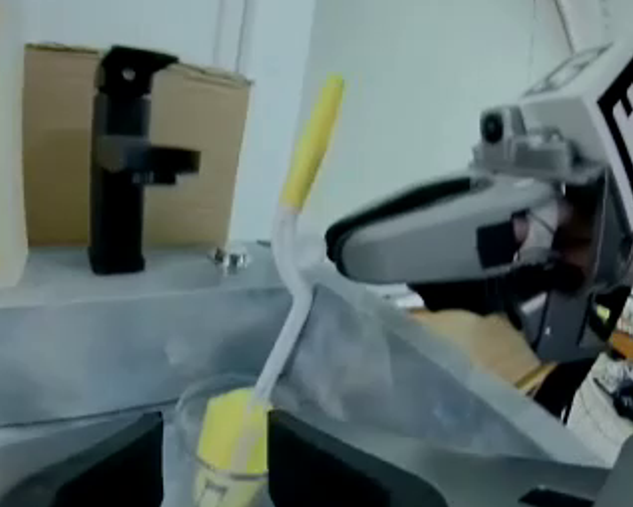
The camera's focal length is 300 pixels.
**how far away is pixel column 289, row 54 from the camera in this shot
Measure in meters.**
0.380

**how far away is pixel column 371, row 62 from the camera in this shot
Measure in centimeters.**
76.7

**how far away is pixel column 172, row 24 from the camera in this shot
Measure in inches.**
11.0

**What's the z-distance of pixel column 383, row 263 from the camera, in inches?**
6.1

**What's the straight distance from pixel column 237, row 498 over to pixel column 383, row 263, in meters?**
0.164

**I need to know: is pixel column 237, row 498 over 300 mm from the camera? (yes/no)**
no

